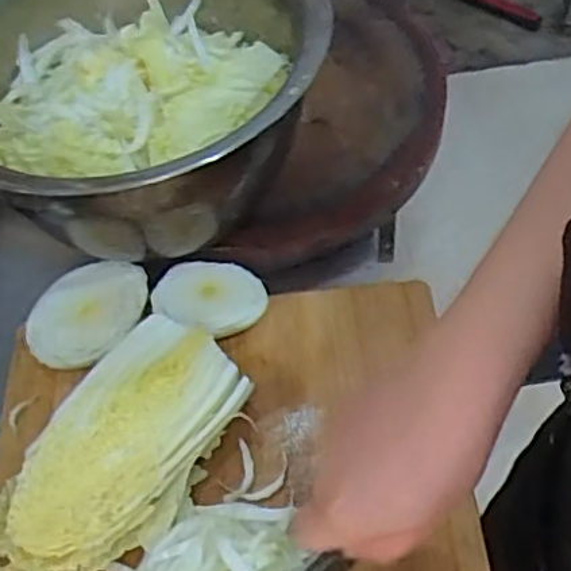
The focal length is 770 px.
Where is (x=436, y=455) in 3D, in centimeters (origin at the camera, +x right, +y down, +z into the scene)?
(7.0, 7.8, 35.3)

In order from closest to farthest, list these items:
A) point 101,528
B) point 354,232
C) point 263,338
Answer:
point 101,528, point 263,338, point 354,232

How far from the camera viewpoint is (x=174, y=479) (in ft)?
1.549

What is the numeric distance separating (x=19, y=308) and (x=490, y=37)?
1.812 metres

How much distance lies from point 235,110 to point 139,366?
0.624 ft

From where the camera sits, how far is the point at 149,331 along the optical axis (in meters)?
0.525

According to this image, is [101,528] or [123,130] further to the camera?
[123,130]

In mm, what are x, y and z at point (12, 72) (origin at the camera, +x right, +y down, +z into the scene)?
(-226, -176, 631)

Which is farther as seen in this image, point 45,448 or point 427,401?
point 45,448

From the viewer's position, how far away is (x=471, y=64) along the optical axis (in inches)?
81.66

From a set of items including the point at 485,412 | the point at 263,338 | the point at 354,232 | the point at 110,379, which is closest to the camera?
the point at 485,412

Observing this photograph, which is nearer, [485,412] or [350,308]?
[485,412]

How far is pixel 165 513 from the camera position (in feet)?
1.537

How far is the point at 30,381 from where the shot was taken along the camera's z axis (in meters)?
0.558

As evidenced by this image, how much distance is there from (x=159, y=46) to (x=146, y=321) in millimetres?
210

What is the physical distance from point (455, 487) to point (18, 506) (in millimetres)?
267

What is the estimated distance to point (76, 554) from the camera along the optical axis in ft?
1.480

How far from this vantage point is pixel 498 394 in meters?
0.347

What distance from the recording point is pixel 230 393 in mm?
497

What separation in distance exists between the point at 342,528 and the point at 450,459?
0.204 feet

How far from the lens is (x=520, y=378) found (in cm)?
34.6

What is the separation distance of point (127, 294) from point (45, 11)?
0.256 metres

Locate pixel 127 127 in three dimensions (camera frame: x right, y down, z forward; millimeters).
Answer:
(-113, -114, 549)
